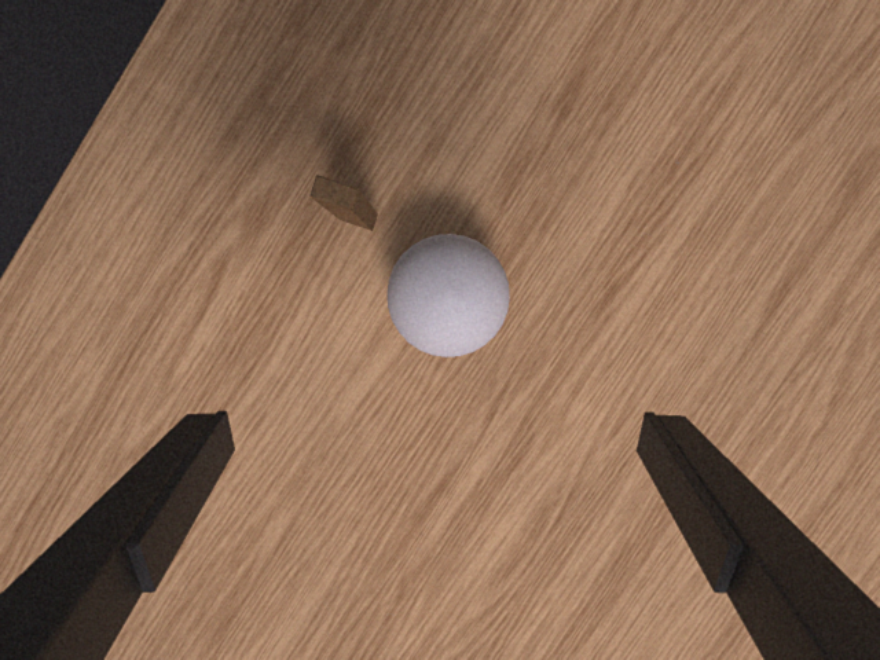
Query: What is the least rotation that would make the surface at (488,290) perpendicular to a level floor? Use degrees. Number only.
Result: 52
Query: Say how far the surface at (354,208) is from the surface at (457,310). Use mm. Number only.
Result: 52
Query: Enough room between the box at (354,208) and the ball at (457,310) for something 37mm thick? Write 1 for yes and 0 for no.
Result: 0
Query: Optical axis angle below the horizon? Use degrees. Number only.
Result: 87
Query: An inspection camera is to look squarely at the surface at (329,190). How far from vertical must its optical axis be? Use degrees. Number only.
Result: 0
